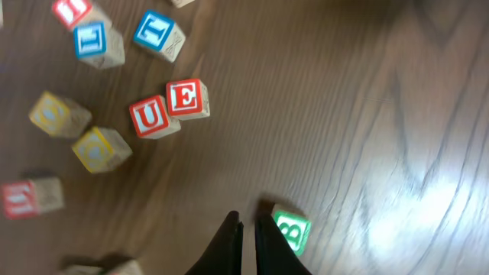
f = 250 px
Hey, the place where the red-lettered cube near <77, 12> is: how would the cow cube near <102, 150> have to move to get there, in the camera's left/right, up/down and forward/back?
(A) left: 30 mm, up: 127 mm, forward: 11 mm
(B) left: 30 mm, down: 127 mm, forward: 11 mm
(C) right: 30 mm, up: 127 mm, forward: 11 mm
(D) right: 30 mm, down: 127 mm, forward: 11 mm
A

Is the cow cube near <102, 150> under 20 mm wide?
(A) No
(B) Yes
A

